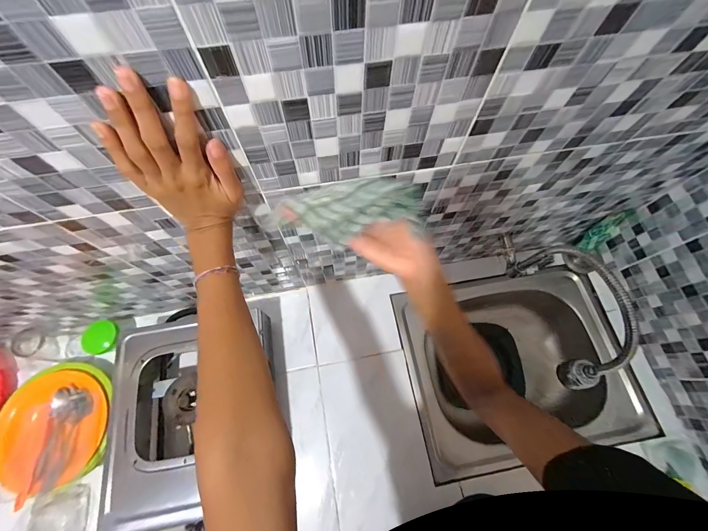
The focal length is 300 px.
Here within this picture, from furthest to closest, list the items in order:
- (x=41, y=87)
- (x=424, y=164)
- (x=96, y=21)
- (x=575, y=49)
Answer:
(x=424, y=164), (x=575, y=49), (x=41, y=87), (x=96, y=21)

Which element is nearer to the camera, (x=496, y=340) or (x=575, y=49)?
(x=575, y=49)

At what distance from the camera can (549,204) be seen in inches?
21.54

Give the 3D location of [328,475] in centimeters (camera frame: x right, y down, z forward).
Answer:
(-5.1, 41.7, 59.1)

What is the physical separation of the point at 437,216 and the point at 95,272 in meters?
0.568

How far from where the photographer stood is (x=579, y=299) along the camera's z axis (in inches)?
28.50

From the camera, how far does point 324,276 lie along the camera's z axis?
690 mm

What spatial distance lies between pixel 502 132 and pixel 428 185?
108 millimetres

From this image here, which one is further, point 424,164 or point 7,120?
point 424,164

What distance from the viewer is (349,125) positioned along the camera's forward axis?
0.992 feet

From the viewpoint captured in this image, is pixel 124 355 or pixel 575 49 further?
pixel 124 355

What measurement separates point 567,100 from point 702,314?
0.544 m

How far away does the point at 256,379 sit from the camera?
0.263 m

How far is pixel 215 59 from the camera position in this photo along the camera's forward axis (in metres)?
0.222

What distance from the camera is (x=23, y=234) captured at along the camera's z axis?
1.208 feet

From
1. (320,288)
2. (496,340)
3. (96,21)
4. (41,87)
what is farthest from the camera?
(496,340)

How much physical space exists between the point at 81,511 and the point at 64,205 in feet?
1.982

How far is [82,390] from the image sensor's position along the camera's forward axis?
0.616 metres

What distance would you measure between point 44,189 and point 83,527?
64.5cm

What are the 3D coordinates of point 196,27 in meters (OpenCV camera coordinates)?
(-0.107, -0.161, 0.202)

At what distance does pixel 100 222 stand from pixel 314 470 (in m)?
0.562

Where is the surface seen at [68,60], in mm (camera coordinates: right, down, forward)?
(-198, -142, 206)

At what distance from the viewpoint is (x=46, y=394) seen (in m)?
0.604
